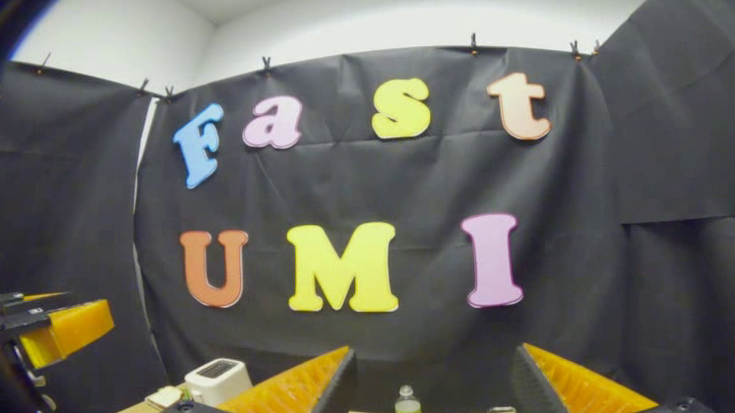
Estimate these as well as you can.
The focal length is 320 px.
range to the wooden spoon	Not in view
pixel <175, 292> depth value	0.980 m
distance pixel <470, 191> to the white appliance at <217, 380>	0.986 m
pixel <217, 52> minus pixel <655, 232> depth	0.854 m
